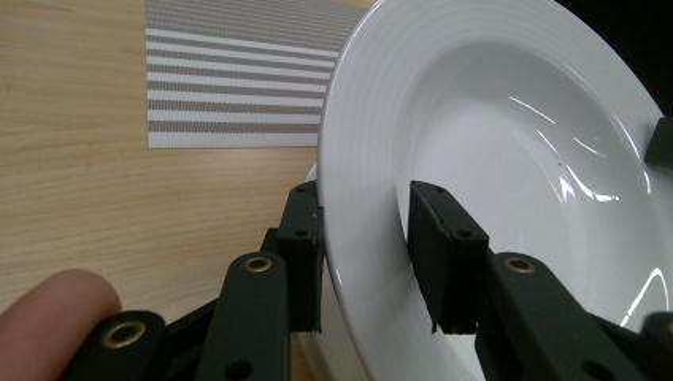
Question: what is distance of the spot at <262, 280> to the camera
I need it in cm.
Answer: 6.5

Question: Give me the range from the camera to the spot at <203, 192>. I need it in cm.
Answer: 19.4

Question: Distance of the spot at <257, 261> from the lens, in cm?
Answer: 7.1

